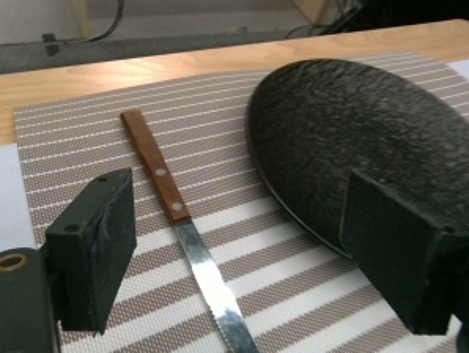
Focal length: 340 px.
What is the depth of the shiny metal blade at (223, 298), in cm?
20.4
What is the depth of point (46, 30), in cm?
135.6
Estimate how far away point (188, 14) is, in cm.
160.0
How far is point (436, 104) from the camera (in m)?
0.30
